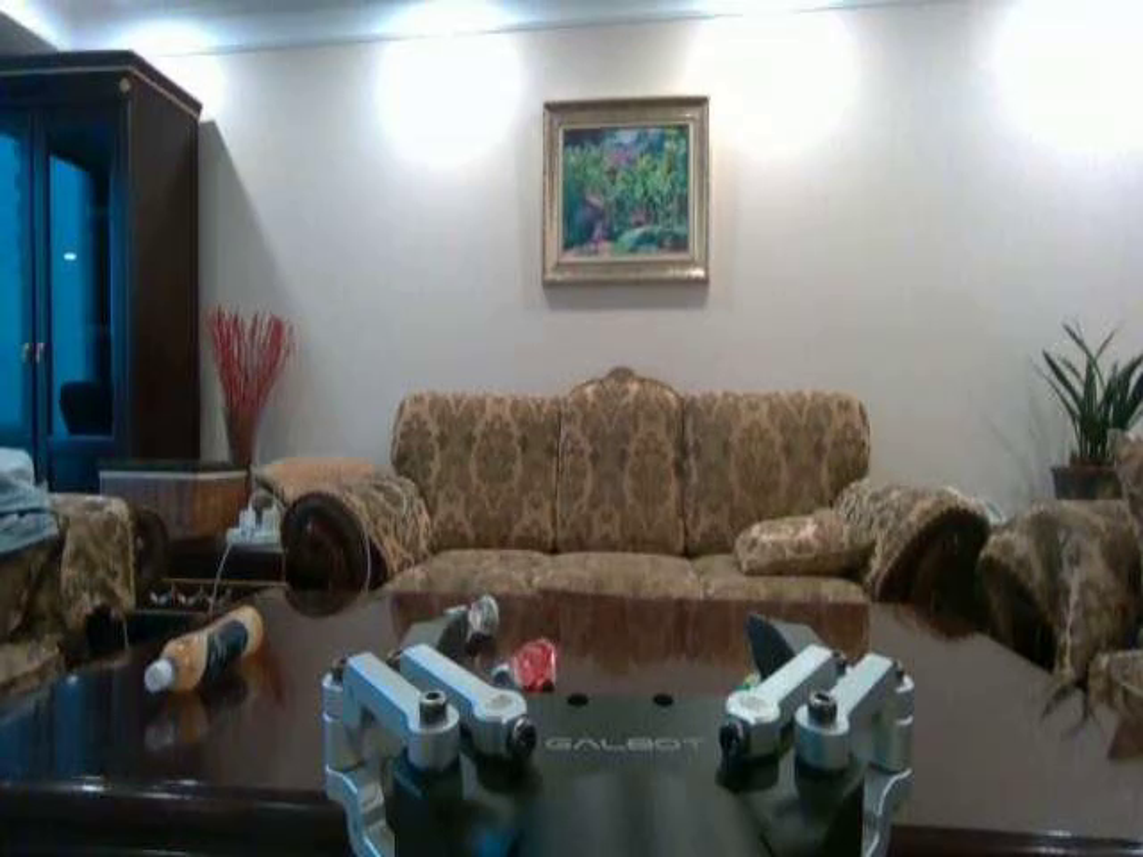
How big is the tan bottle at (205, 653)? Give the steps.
Real size ≈ 20.1 cm
Endpoints: (144, 683), (262, 626)
Size in pixels = √((262 − 144)² + (683 − 626)²) = 131 px
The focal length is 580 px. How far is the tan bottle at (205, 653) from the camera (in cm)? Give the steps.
Depth = focal length × real size ÷ size in pixels = 580 × 20.1 ÷ 131 = 89.0 cm
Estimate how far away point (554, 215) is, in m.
2.808
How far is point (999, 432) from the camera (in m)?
2.606
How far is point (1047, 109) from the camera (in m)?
2.585
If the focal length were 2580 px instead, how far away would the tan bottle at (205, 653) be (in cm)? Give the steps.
Depth = focal length × real size ÷ size in pixels = 2580 × 20.1 ÷ 131 = 395.9 cm
